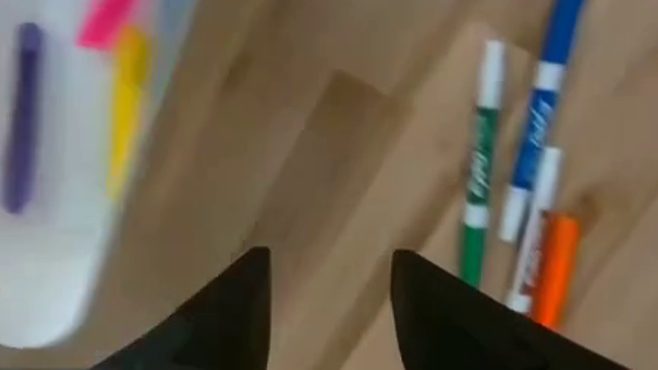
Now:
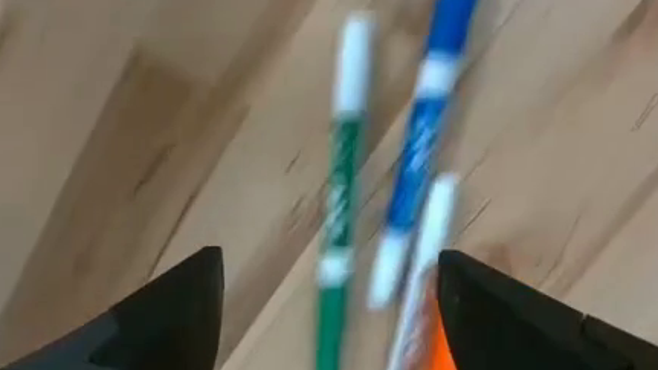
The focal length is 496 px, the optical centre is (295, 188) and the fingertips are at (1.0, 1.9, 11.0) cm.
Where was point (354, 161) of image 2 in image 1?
[490, 142]
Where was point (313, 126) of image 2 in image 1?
[459, 118]
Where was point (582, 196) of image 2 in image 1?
[646, 154]
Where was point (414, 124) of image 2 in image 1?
[530, 113]
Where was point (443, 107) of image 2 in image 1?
[552, 100]
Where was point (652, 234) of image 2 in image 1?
out of view
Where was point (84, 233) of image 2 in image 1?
[291, 205]
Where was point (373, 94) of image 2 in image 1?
[504, 94]
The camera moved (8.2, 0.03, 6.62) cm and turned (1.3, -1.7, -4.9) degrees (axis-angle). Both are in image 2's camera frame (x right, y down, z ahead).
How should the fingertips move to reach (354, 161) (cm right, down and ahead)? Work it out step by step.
Match in image 1: (490, 142)
Lens distortion: small
With the camera's turn undone = (490, 142) rotated by (-1.3, 1.7, 4.9) degrees = (510, 170)
Parallax in x = 510 - 354 = 156 px
Pixels from centre = 510 - 295 = 215 px
Depth = (focal length * move right - pixels from centre * move ahead) / parallax = (496 * 8.2 - 215 * 6.62) / 156 = (4067.2 - 1423.3) / 156 = 2643.9 / 156 = 16.9 cm
Right of the camera = (x - centre x) * depth / focal length = (354 - 295) * 16.9 / 496 = 2.0 cm
Down from the camera = (y - centre y) * depth / focal length = (161 - 188) * 16.9 / 496 = -0.9 cm
Offset = (right, down, depth) - fingertips = (2.0, -0.9, 16.9) - (1.0, 1.9, 11.0) = (1.0, -2.8, 5.9) cm
Would the fingertips close on that exact spot? no
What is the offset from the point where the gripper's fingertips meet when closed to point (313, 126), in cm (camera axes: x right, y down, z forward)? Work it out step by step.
Match in image 1: (459, 118)
Lens distortion: small
With the camera's turn undone = (459, 118) rotated by (-1.3, 1.7, 4.9) degrees = (480, 144)
Parallax in x = 480 - 313 = 167 px
Pixels from centre = 480 - 295 = 185 px
Depth = (focal length * move right - pixels from centre * move ahead) / parallax = (496 * 8.2 - 185 * 6.62) / 167 = (4067.2 - 1224.7) / 167 = 2842.5 / 167 = 17.0 cm
Right of the camera = (x - centre x) * depth / focal length = (313 - 295) * 17.0 / 496 = 0.6 cm
Down from the camera = (y - centre y) * depth / focal length = (126 - 188) * 17.0 / 496 = -2.1 cm
Offset = (right, down, depth) - fingertips = (0.6, -2.1, 17.0) - (1.0, 1.9, 11.0) = (-0.4, -4.0, 6.0) cm
Would the fingertips close on that exact spot? no
